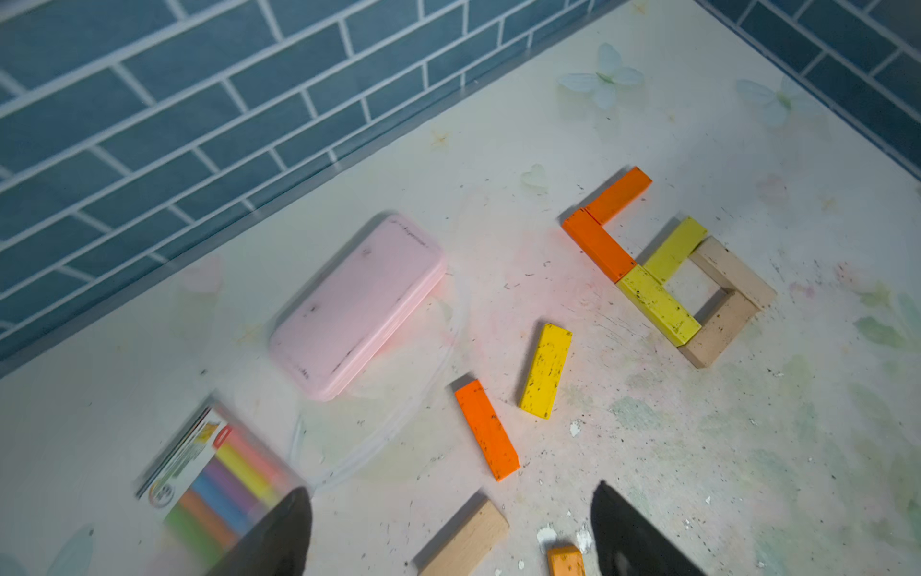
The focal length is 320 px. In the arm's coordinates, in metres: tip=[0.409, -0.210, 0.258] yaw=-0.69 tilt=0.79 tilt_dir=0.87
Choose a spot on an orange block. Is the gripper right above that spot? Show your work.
Orange block: at (481, 416)
Going straight down, the gripper lands at: (450, 440)
Offset right in the picture: about 0.031 m
Offset up in the picture: about 0.022 m
Picture right, in the arm's axes = (cos(yaw), sin(yaw)) = (cos(-0.69), sin(-0.69)) = (0.771, -0.637)
Picture up, in the arm's axes = (-sin(yaw), cos(yaw)) = (0.637, 0.771)
Move = offset right * picture right + offset up * picture up = 0.031 * (0.771, -0.637) + 0.022 * (0.637, 0.771) = (0.038, -0.003) m
Target = tip + move = (0.409, -0.210) + (0.038, -0.003) = (0.447, -0.213) m
Length of the move = sqrt(0.038^2 + (-0.003)^2) = 0.038 m
Lined up (within 0.02 m)? 0.038 >= 0.02, so no
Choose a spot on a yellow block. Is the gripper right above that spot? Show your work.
Yellow block: at (538, 397)
Going straight down, the gripper lands at: (450, 440)
Offset right in the picture: about 0.089 m
Offset up in the picture: about 0.038 m
Picture right, in the arm's axes = (cos(yaw), sin(yaw)) = (cos(-0.69), sin(-0.69)) = (0.771, -0.637)
Picture up, in the arm's axes = (-sin(yaw), cos(yaw)) = (0.637, 0.771)
Move = offset right * picture right + offset up * picture up = 0.089 * (0.771, -0.637) + 0.038 * (0.637, 0.771) = (0.093, -0.027) m
Target = tip + move = (0.409, -0.210) + (0.093, -0.027) = (0.502, -0.237) m
Length of the move = sqrt(0.093^2 + (-0.027)^2) = 0.097 m
Lined up (within 0.02 m)? 0.097 >= 0.02, so no
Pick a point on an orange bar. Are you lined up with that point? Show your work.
Orange bar: at (634, 183)
Going straight down, the gripper lands at: (450, 440)
Offset right in the picture: about 0.224 m
Offset up in the picture: about 0.271 m
Picture right, in the arm's axes = (cos(yaw), sin(yaw)) = (cos(-0.69), sin(-0.69)) = (0.771, -0.637)
Picture up, in the arm's axes = (-sin(yaw), cos(yaw)) = (0.637, 0.771)
Move = offset right * picture right + offset up * picture up = 0.224 * (0.771, -0.637) + 0.271 * (0.637, 0.771) = (0.345, 0.066) m
Target = tip + move = (0.409, -0.210) + (0.345, 0.066) = (0.754, -0.144) m
Length of the move = sqrt(0.345^2 + 0.066^2) = 0.351 m
Lined up (within 0.02 m)? 0.351 >= 0.02, so no
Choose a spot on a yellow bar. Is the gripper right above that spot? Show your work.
Yellow bar: at (689, 234)
Going straight down, the gripper lands at: (450, 440)
Offset right in the picture: about 0.275 m
Offset up in the picture: about 0.205 m
Picture right, in the arm's axes = (cos(yaw), sin(yaw)) = (cos(-0.69), sin(-0.69)) = (0.771, -0.637)
Picture up, in the arm's axes = (-sin(yaw), cos(yaw)) = (0.637, 0.771)
Move = offset right * picture right + offset up * picture up = 0.275 * (0.771, -0.637) + 0.205 * (0.637, 0.771) = (0.343, -0.017) m
Target = tip + move = (0.409, -0.210) + (0.343, -0.017) = (0.752, -0.227) m
Length of the move = sqrt(0.343^2 + (-0.017)^2) = 0.343 m
Lined up (within 0.02 m)? 0.343 >= 0.02, so no
